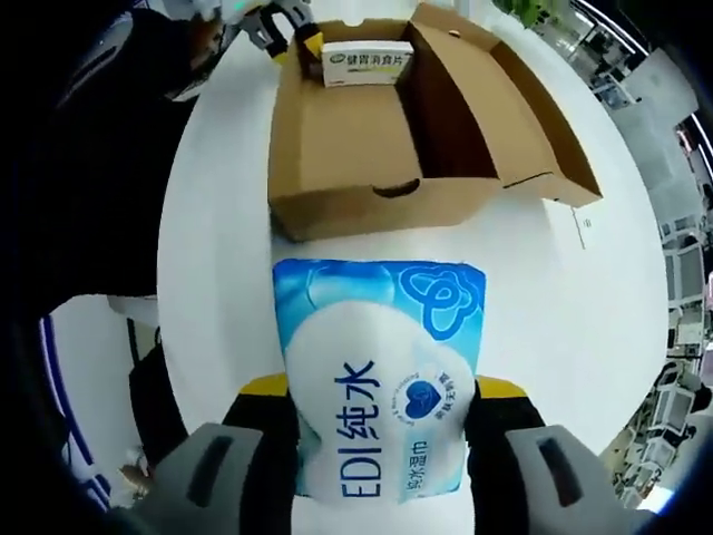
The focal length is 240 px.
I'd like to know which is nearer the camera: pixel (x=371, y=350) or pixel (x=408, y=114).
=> pixel (x=371, y=350)
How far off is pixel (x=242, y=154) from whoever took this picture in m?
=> approx. 0.223 m
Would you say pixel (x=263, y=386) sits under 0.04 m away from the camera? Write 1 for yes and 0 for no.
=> 0
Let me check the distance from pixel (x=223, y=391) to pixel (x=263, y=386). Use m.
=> approx. 0.166 m
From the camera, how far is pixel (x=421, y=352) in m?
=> approx. 0.074 m
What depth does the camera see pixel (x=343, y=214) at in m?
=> approx. 0.161 m
